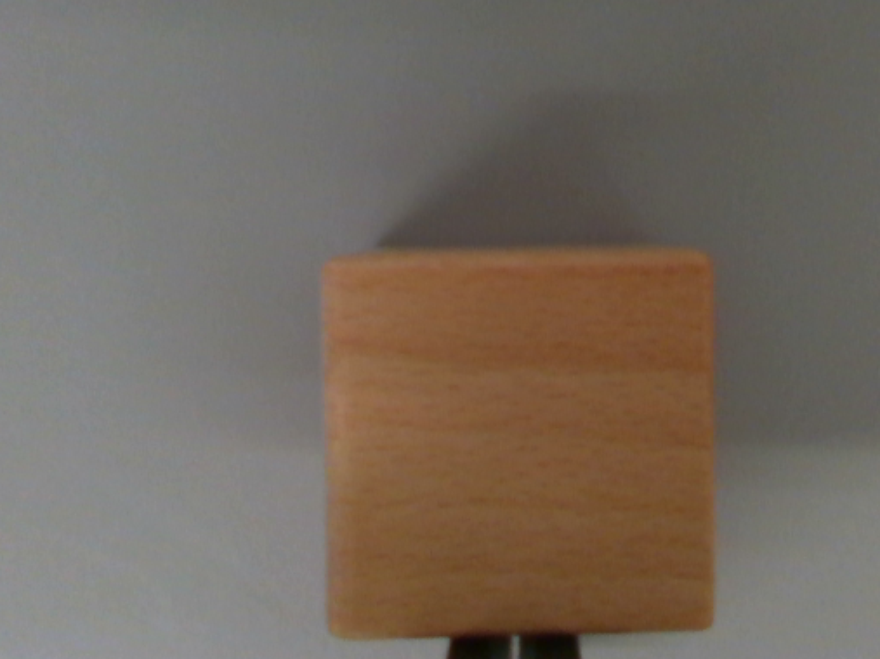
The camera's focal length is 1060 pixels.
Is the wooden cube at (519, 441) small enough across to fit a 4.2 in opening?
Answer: Yes.
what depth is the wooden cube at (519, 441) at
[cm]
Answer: 11.8
